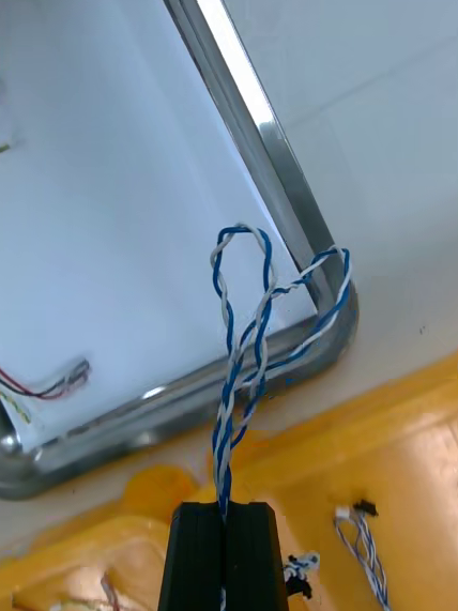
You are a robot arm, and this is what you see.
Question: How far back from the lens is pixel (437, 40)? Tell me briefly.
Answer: It's about 22.9 centimetres away.

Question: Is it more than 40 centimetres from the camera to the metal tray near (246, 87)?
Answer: No.

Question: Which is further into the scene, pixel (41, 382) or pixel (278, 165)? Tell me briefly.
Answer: Farther: pixel (41, 382)

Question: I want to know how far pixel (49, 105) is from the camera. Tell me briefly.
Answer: Depth: 24.5 centimetres.

